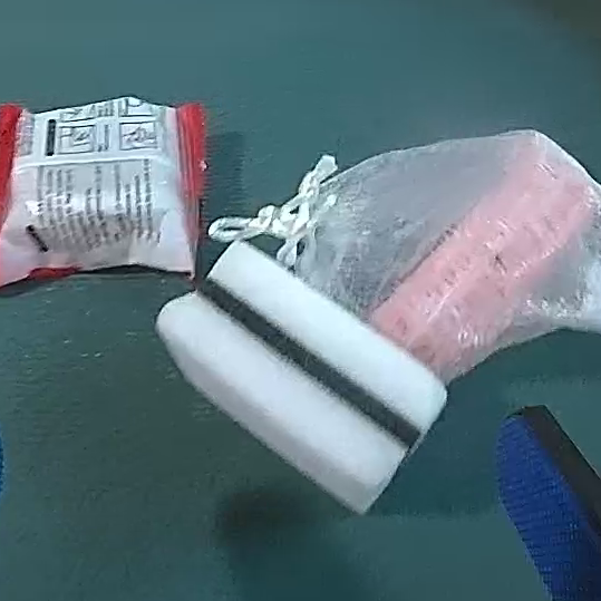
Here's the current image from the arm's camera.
- Am I right that the white sponge seen at (301,374) is wider than 5 cm? Answer in JSON.
- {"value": false}
- From the image, estimate how long the white sponge seen at (301,374) really is. Answer in cm. Answer in JSON.
- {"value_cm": 5.5}
- Which one's further back, the white sponge seen at (301,374) or the red-edged packet seen at (90,187)? Answer in JSON.
- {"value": "red-edged packet"}
- Taking depth into account, what's the distance between the white sponge seen at (301,374) and the red-edged packet seen at (90,187)? Answer in cm. Answer in JSON.
- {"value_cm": 8.6}
